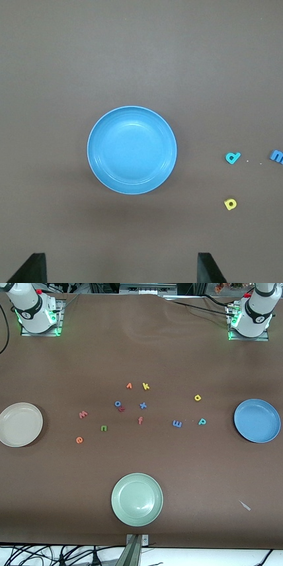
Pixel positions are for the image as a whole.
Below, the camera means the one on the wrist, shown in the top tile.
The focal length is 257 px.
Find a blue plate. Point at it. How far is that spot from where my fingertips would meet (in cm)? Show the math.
Where the fingertips would meet: at (122, 258), depth ≈ 16.4 cm
Blue plate: at (132, 149), depth ≈ 58.2 cm
Forward = object depth − fingertip depth = 58.2 − 16.4 = 41.8 cm
Right of the fingertips ≈ -0.5 cm
Down from the fingertips ≈ -8.9 cm
Distance = √(forward² + right² + down²) = √(41.8² + (-0.5)² + (-8.9)²) = 42.7 cm
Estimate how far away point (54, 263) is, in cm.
64.3
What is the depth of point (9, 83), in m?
0.558
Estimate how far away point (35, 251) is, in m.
0.636
